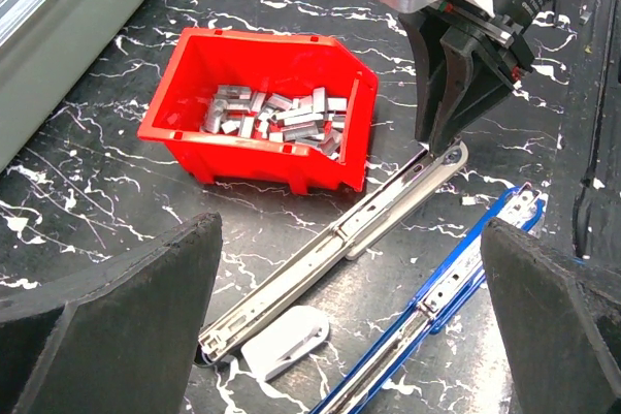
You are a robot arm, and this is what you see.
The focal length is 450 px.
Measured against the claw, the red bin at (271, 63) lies left.
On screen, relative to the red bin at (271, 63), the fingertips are lower.
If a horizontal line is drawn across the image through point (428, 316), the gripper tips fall above it.
